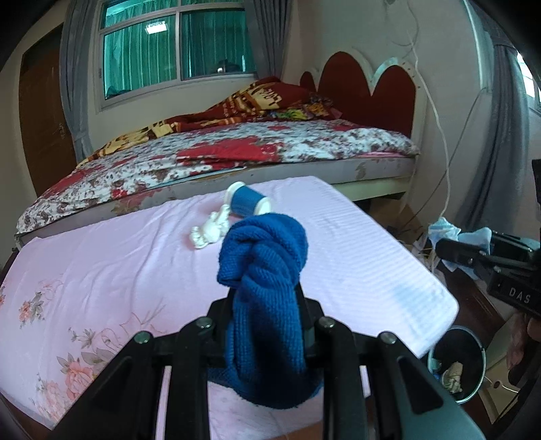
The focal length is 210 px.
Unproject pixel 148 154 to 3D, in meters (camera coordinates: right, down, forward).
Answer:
(-0.457, -0.298, 0.682)

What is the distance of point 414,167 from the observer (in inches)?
33.76

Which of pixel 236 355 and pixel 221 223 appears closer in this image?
pixel 236 355

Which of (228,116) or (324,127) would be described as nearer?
(324,127)

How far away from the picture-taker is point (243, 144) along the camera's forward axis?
2.133 feet

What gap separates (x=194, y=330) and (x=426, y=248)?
3.940ft

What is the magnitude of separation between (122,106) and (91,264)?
186.7 centimetres

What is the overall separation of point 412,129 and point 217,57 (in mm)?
1871

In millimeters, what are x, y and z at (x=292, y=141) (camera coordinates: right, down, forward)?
(99, -312, 673)

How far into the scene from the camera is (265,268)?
92 millimetres

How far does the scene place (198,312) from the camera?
0.852 ft

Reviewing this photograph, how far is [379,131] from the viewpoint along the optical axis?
0.770 meters

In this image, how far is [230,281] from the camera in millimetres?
100

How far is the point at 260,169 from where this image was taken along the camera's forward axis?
61.5 centimetres

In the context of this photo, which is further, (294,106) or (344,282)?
(294,106)

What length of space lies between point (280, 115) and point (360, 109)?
0.549 meters

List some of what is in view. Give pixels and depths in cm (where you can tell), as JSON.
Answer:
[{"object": "mask", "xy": [453, 237]}, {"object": "pink-covered table", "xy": [101, 271], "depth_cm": 31.4}, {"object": "knotted blue knit cloth", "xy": [264, 267], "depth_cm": 9.3}, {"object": "dark round trash bin", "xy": [456, 366]}]

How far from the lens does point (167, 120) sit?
131.5cm
